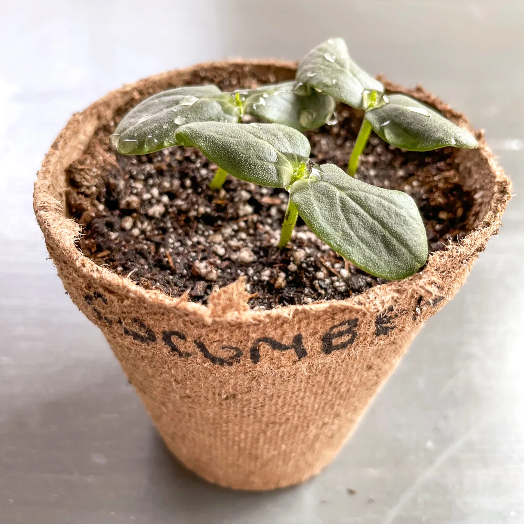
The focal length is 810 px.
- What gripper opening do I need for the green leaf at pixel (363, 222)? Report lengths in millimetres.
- Something like 12 mm.
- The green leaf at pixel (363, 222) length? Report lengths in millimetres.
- Probably 24 mm.
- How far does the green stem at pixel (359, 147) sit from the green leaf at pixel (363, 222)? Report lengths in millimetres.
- Looks like 35 mm.
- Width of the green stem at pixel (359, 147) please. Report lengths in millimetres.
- It's about 2 mm across.
